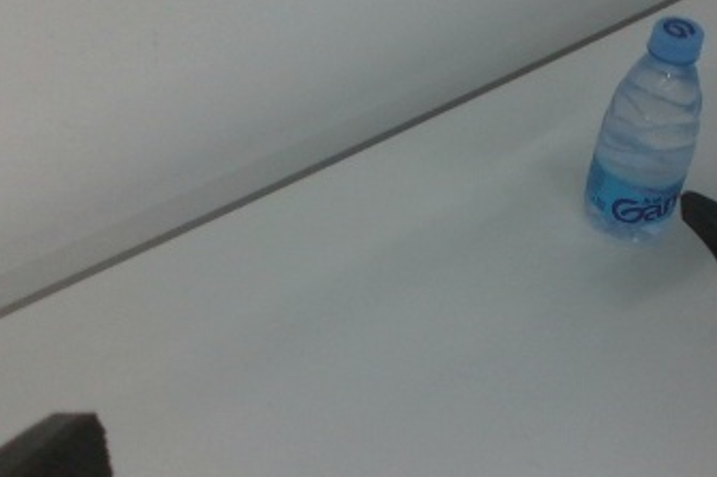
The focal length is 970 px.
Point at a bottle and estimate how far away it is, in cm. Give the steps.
Pixel: (647, 140)
Edge pixels: (606, 112), (695, 142)
Apparent size = √((695 − 606)² + (142 − 112)²) = 94 px
Actual size ≈ 6.1 cm
Depth = focal length × actual size / apparent size = 970 × 6.1 / 94 = 62.9 cm
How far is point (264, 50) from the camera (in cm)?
69.4
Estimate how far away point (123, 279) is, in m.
0.65
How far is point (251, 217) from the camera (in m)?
0.70
